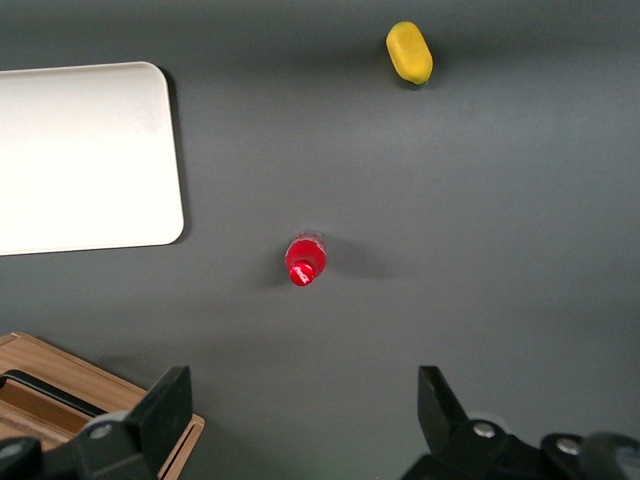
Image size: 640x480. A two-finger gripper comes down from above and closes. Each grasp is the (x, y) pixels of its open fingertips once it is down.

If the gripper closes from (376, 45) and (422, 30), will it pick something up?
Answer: Yes

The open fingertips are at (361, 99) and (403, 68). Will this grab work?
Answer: No

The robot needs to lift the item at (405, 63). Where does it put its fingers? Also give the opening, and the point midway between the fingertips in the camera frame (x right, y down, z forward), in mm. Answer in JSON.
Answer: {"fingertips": [[381, 39], [434, 71]], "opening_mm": 89, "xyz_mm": [120, -267, 552]}

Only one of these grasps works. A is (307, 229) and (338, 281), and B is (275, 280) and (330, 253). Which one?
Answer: B

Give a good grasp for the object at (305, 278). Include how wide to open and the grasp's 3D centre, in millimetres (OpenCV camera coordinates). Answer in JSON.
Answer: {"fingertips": [[278, 258], [328, 267]], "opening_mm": 59, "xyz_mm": [-24, 27, 448]}

